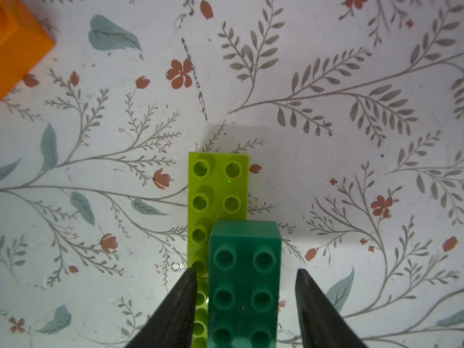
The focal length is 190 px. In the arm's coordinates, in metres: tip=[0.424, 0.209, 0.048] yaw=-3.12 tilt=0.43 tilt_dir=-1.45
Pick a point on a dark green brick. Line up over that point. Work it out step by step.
Dark green brick: pixel (245, 250)
Where the gripper would land: (247, 281)
Offset right in the picture ≈ -0.001 m
Offset up in the picture ≈ 0.019 m
Picture right, in the arm's axes = (cos(yaw), sin(yaw)) = (cos(-3.12), sin(-3.12)) = (-1.000, -0.022)
Picture up, in the arm's axes = (-sin(yaw), cos(yaw)) = (0.022, -1.000)
Move = offset right × picture right + offset up × picture up = -0.001 × (-1.000, -0.022) + 0.019 × (0.022, -1.000) = (0.001, -0.019) m
New position = tip + move = (0.424, 0.209) + (0.001, -0.019) = (0.425, 0.190) m
Distance to move = √(0.001² + (-0.019)²) = 0.019 m
Already lined up (within 0.02 m)? 0.019 < 0.02, so yes
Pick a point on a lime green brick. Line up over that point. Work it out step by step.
Lime green brick: pixel (217, 184)
Where the gripper would land: (247, 281)
Offset right in the picture ≈ -0.016 m
Offset up in the picture ≈ 0.043 m
Picture right, in the arm's axes = (cos(yaw), sin(yaw)) = (cos(-3.12), sin(-3.12)) = (-1.000, -0.022)
Picture up, in the arm's axes = (-sin(yaw), cos(yaw)) = (0.022, -1.000)
Move = offset right × picture right + offset up × picture up = -0.016 × (-1.000, -0.022) + 0.043 × (0.022, -1.000) = (0.017, -0.043) m
New position = tip + move = (0.424, 0.209) + (0.017, -0.043) = (0.441, 0.166) m
Distance to move = √(0.017² + (-0.043)²) = 0.046 m
Already lined up (within 0.02 m)? 0.046 ≥ 0.02, so no
